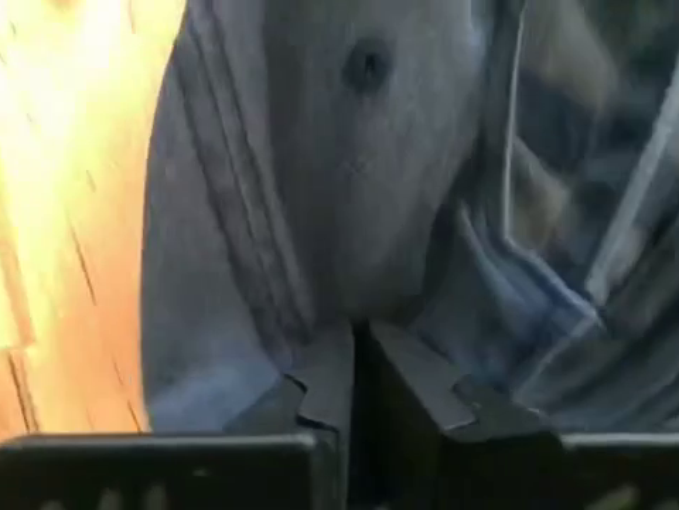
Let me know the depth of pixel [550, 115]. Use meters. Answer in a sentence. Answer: The camera is 0.121 m from pixel [550, 115].
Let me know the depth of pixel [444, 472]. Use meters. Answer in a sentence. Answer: The camera is 0.061 m from pixel [444, 472].
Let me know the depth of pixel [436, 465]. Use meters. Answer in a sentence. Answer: The camera is 0.063 m from pixel [436, 465].
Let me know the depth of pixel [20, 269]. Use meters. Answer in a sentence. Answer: The camera is 0.120 m from pixel [20, 269].
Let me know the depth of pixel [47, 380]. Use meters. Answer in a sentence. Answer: The camera is 0.121 m from pixel [47, 380].
